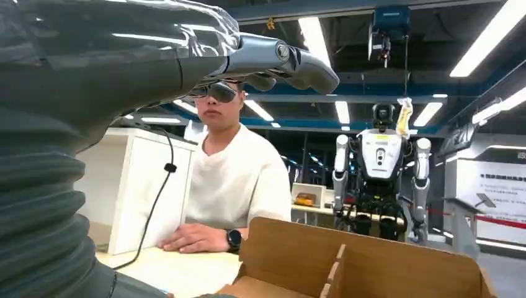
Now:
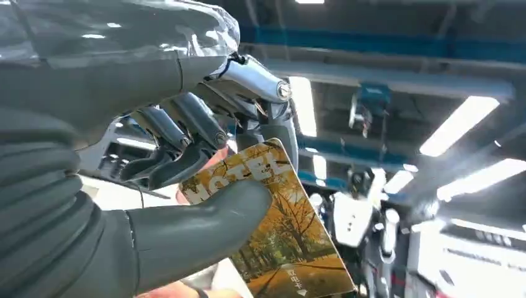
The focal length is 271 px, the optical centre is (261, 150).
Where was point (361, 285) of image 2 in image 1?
[398, 216]
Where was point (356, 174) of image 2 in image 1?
[381, 108]
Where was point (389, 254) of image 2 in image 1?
[423, 181]
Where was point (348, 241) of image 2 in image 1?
[380, 174]
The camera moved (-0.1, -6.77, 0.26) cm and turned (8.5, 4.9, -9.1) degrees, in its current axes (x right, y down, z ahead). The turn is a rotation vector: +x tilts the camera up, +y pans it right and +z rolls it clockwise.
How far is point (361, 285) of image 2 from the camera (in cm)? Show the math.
Match in image 1: (398, 216)
Lens distortion: small
Without the rotation = (398, 216) rotated by (-8.5, -4.9, 9.1) degrees = (361, 277)
Disparity in y = 277 - 285 = -8 px, too small to triangulate
Estimated depth: about 181.0 cm
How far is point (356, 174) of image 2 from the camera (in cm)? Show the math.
Match in image 1: (381, 108)
Lens distortion: small
Without the rotation = (381, 108) rotated by (-8.5, -4.9, 9.1) degrees = (355, 166)
Disparity in y = 166 - 174 = -8 px, too small to triangulate
Estimated depth: about 206.3 cm
